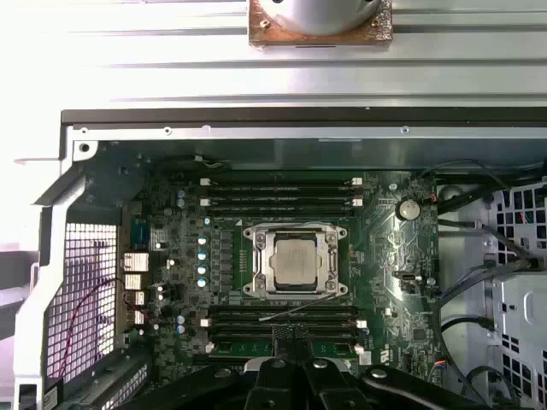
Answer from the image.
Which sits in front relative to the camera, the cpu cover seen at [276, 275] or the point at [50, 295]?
the point at [50, 295]
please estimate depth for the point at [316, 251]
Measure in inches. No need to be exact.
11in
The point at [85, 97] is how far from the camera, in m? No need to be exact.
0.23m
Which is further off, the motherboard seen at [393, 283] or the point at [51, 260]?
the motherboard seen at [393, 283]
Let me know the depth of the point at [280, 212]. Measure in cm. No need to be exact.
28cm
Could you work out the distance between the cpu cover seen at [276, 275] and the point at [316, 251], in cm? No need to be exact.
4cm
